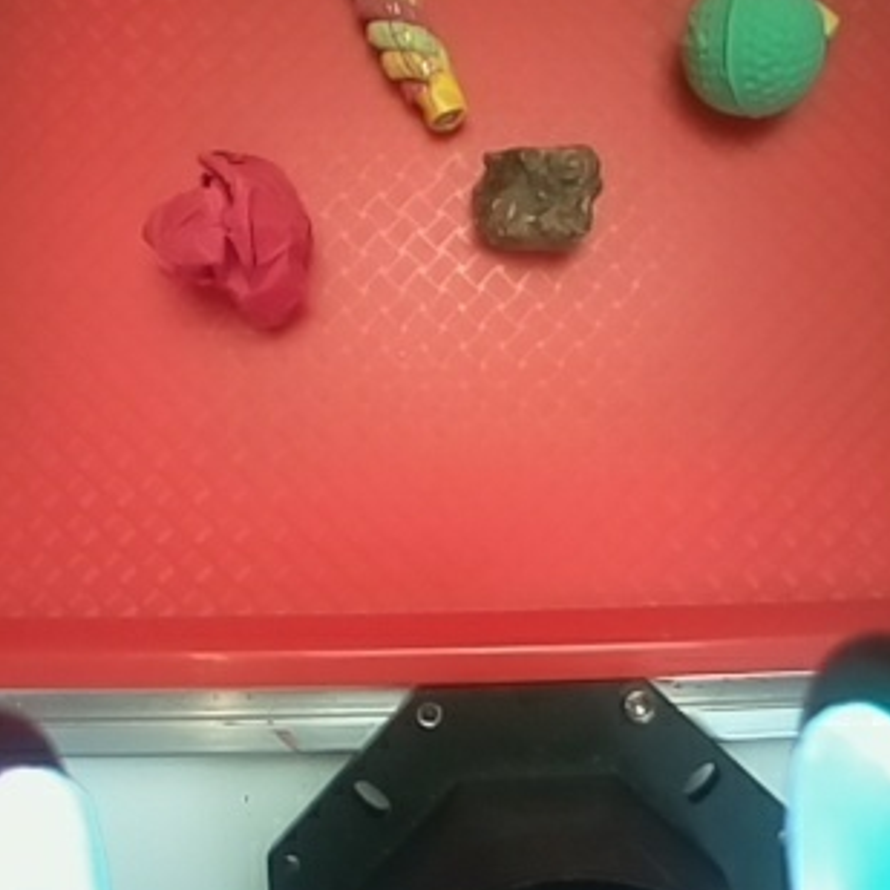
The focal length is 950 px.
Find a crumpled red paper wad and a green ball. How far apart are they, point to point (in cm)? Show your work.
Crumpled red paper wad: pixel (231, 240), depth ≈ 25.6 cm
Green ball: pixel (750, 41), depth ≈ 26.3 cm
Difference in the image plane ≈ 15.4 cm
Depth difference = 26.3 - 25.6 = 0.7 cm
Total distance = sqrt(difference in the image plane^2 + depth difference^2) = sqrt(15.4^2 + 0.7^2) = 15.4 cm
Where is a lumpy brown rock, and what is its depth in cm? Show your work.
Location: (534, 200)
Edges: (470, 200), (594, 200)
Span in pixels = 594 - 470 = 124 px
Physical span ≈ 3.6 cm
Distance = focal length * physical span / span in pixels = 950 * 3.6 / 124 = 27.6 cm
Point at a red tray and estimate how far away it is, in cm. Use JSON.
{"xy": [450, 603], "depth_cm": 28.2}
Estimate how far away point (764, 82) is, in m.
0.266
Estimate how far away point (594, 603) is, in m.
0.283
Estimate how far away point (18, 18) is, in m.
0.291
